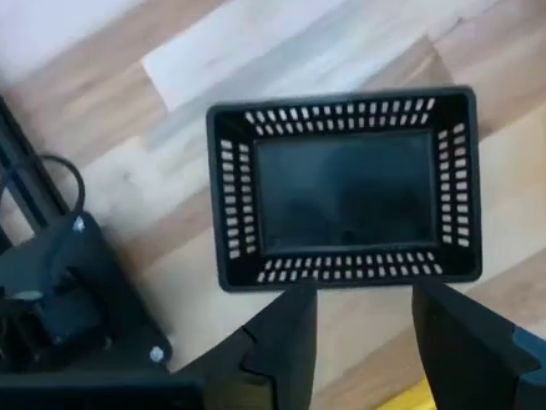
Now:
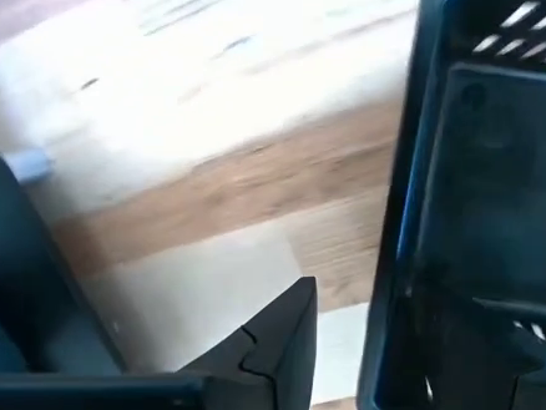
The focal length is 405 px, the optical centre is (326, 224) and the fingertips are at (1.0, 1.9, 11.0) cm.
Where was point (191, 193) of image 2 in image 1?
[178, 219]
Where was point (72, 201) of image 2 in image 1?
[121, 237]
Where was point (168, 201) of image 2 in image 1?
[168, 226]
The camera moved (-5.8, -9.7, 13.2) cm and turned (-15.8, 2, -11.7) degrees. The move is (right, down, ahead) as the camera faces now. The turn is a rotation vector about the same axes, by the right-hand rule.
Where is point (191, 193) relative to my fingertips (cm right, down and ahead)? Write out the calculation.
In image 1: (178, 219)
Lens distortion: small
Without the rotation = (178, 219) rotated by (15.8, -2, 11.7) degrees = (170, 70)
Parallax in y = 70 - 193 = -123 px
Pixels from centre = 70 - 224 = -154 px
Depth = (focal length * move down - pixels from centre * move ahead) / parallax = (405 * (-9.7) - (-154) * 13.2) / (-123) = (-3928.5 - (-2032.8)) / (-123) = -1895.7 / (-123) = 15.4 cm
Right of the camera = (x - centre x) * depth / focal length = (191 - 326) * 15.4 / 405 = -5.1 cm
Down from the camera = (y - centre y) * depth / focal length = (193 - 224) * 15.4 / 405 = -1.2 cm
Offset = (right, down, depth) - fingertips = (-5.1, -1.2, 15.4) - (1.0, 1.9, 11.0) = (-6.1, -3.1, 4.4) cm
Between the fingers? no
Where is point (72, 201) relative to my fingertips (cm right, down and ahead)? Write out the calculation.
In image 1: (121, 237)
Lens distortion: small
Without the rotation = (121, 237) rotated by (15.8, -2, 11.7) degrees = (107, 76)
Parallax in y = 76 - 201 = -125 px
Pixels from centre = 76 - 224 = -148 px
Depth = (focal length * move down - pixels from centre * move ahead) / parallax = (405 * (-9.7) - (-148) * 13.2) / (-125) = (-3928.5 - (-1953.6)) / (-125) = -1974.9 / (-125) = 15.8 cm
Right of the camera = (x - centre x) * depth / focal length = (72 - 326) * 15.8 / 405 = -9.9 cm
Down from the camera = (y - centre y) * depth / focal length = (201 - 224) * 15.8 / 405 = -0.9 cm
Offset = (right, down, depth) - fingertips = (-9.9, -0.9, 15.8) - (1.0, 1.9, 11.0) = (-10.9, -2.8, 4.8) cm
Between the fingers? no
